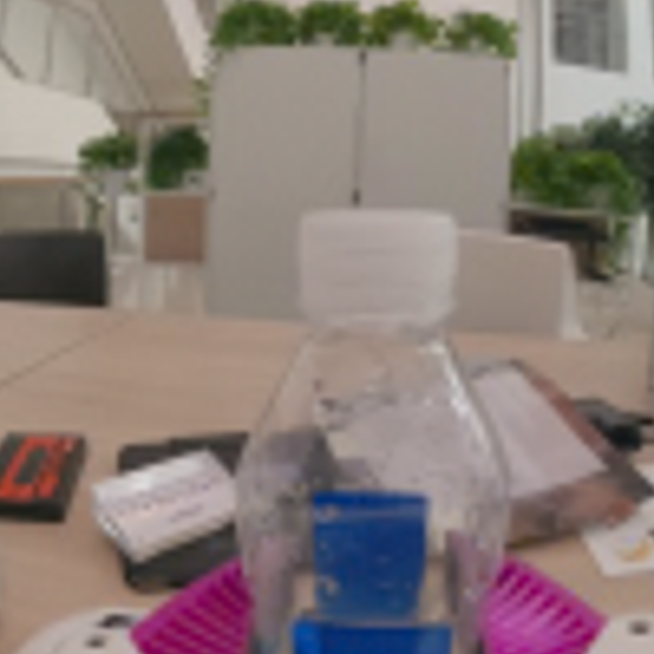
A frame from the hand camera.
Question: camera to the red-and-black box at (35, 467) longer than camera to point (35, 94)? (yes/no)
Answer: No.

